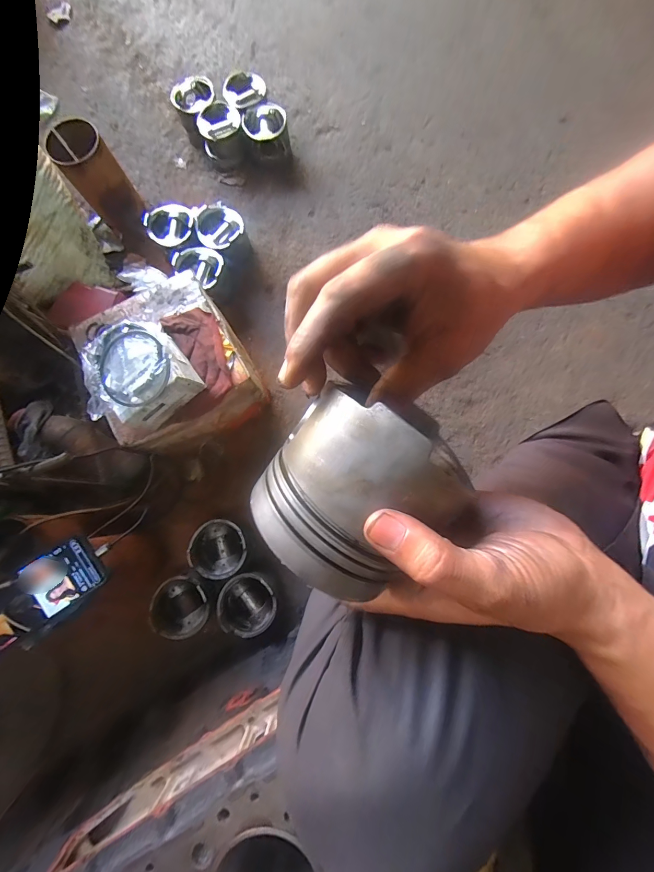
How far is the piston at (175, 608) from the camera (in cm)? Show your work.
Edge pixels: (179, 575), (179, 640)
Actual span ≈ 10.8 cm
Span in pixels = 640 - 575 = 65 px
Focal length ≈ 360 px
Distance from the camera = focal length × actual span / span in pixels = 360 × 10.8 / 65 = 59.8 cm
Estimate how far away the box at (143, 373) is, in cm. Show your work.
Edge pixels: (100, 329), (165, 422)
Actual span ≈ 15.5 cm
Span in pixels = √((165 - 100)² + (422 - 329)²) = 113 px
Distance from the camera = focal length × actual span / span in pixels = 360 × 15.5 / 113 = 49.4 cm
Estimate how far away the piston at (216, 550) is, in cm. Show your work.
Edge pixels: (216, 519), (216, 581)
Actual span ≈ 10.9 cm
Span in pixels = 581 - 519 = 62 px
Distance from the camera = focal length × actual span / span in pixels = 360 × 10.9 / 62 = 63.3 cm
